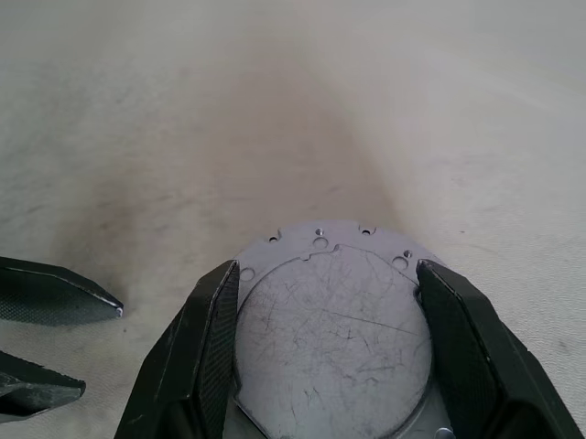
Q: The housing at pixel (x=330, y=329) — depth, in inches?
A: 3.6 inches.
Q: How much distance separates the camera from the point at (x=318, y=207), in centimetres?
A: About 15.6 centimetres from the camera.
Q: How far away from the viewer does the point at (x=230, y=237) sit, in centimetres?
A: About 15.1 centimetres.
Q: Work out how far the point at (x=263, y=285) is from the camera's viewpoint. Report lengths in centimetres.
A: Looks like 9.9 centimetres.
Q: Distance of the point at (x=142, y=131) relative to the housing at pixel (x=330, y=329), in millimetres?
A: ~166 millimetres
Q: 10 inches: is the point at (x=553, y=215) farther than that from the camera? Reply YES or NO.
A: NO
